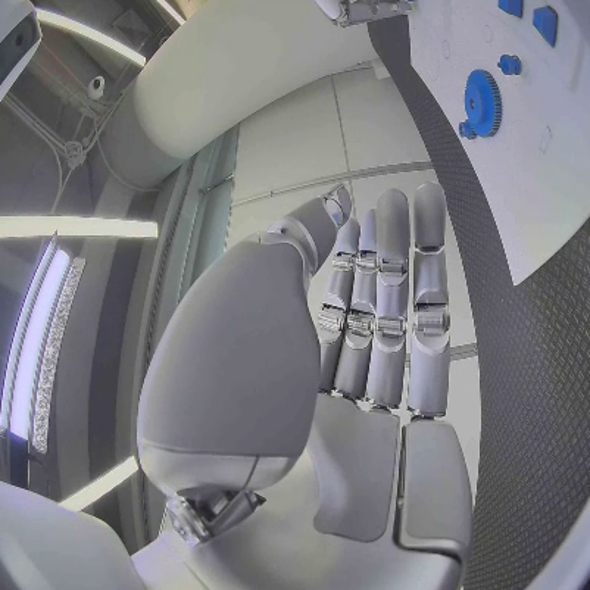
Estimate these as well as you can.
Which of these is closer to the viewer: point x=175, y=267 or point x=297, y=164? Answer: Point x=297, y=164.
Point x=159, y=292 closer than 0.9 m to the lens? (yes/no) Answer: No.
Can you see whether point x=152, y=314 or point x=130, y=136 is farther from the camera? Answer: Point x=152, y=314.
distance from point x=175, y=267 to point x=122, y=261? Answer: 0.55 m.
